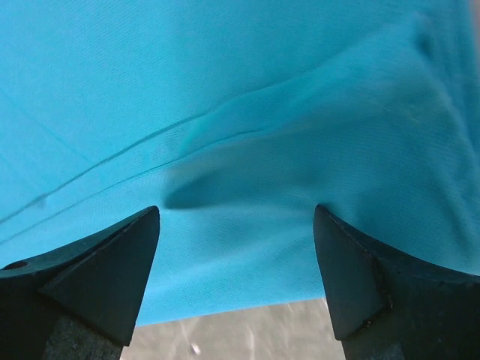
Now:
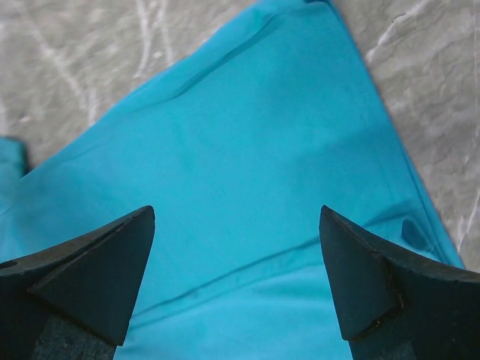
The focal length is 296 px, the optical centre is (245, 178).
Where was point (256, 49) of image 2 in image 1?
out of view
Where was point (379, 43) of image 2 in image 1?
out of view
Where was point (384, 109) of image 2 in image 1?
out of view
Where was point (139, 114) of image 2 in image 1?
out of view
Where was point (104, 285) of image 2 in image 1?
on the gripper
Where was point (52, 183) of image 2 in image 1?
out of view
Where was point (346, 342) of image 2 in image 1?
on the gripper
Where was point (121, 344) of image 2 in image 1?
on the gripper
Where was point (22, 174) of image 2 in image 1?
out of view
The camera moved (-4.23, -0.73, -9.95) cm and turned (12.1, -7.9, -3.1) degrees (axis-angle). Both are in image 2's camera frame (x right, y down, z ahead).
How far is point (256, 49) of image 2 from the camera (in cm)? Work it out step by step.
Same point in image 1: out of view, so can't triangulate
Depth ~ 22.7 cm
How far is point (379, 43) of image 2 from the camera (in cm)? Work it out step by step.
Same point in image 1: out of view, so can't triangulate
Depth ~ 19.7 cm
